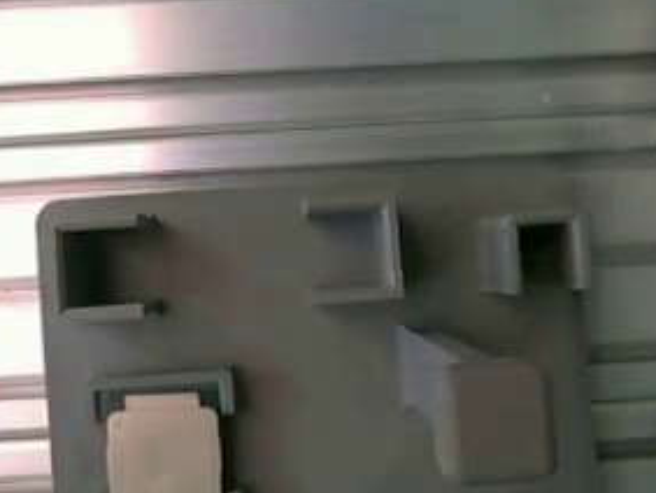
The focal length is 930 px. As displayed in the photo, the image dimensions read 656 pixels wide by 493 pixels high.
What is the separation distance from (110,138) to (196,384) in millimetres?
106

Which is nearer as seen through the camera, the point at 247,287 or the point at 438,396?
the point at 438,396

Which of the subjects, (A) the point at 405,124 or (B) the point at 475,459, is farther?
(A) the point at 405,124

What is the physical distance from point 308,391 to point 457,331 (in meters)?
0.065

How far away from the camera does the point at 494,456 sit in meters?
0.233

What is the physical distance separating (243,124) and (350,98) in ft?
0.148

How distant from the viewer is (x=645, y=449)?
0.383 meters

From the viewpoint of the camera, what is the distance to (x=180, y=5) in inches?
14.83

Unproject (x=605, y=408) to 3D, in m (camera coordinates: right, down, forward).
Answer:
(0.114, 0.066, 0.382)

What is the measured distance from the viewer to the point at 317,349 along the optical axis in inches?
14.64

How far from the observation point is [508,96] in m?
0.382

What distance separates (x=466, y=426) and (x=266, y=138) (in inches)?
7.11

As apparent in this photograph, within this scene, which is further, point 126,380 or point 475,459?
point 126,380

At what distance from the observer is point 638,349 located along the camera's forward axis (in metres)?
0.385

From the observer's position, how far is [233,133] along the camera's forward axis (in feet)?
1.240

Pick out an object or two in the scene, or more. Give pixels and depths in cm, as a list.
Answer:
- cpu (166, 456): 35.4 cm

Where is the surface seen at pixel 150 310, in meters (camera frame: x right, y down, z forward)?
(-0.070, 0.025, 0.364)

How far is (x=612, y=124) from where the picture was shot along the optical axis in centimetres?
38.4
